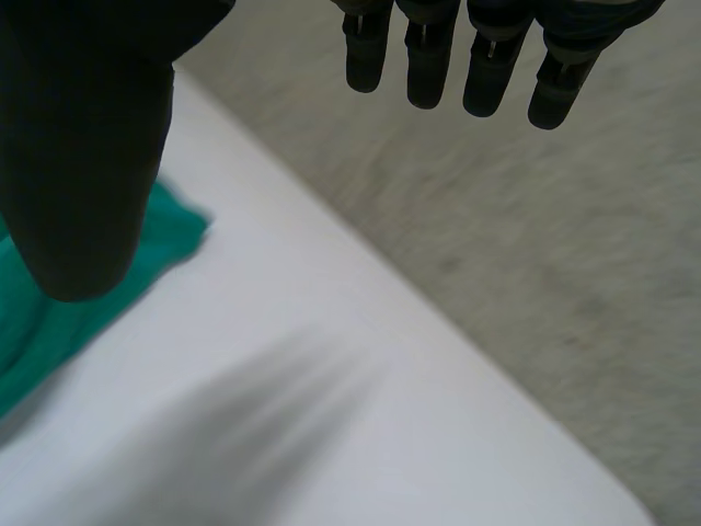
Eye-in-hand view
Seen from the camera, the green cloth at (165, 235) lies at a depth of 411 mm.
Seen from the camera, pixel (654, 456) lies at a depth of 589 mm.
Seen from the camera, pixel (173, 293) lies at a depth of 365 mm.
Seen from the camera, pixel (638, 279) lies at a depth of 565 mm.
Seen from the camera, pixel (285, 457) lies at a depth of 307 mm.
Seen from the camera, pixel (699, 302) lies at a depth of 539 mm.
